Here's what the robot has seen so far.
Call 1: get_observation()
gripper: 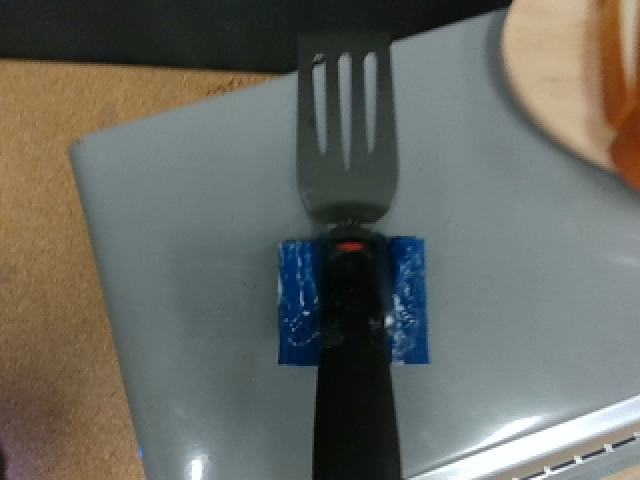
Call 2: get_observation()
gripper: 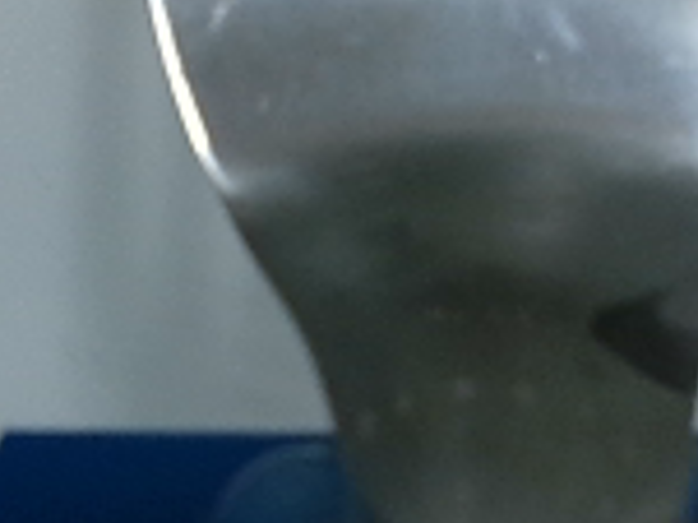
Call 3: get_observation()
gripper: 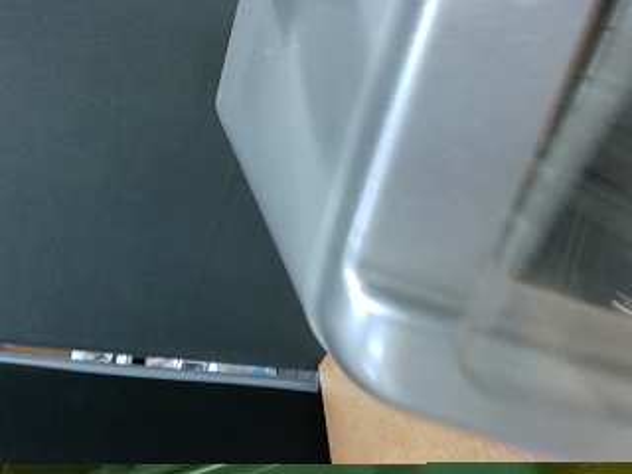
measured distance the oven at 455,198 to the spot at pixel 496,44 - 23 mm
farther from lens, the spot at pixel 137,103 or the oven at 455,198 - The spot at pixel 137,103
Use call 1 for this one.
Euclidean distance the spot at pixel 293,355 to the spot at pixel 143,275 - 86 mm
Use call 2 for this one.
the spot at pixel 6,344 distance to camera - 197 mm
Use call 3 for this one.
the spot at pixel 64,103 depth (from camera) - 488 mm
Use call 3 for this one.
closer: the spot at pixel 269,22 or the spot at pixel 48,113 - The spot at pixel 269,22
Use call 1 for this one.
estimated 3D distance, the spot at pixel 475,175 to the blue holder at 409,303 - 84 mm
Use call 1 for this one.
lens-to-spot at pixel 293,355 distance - 196 mm
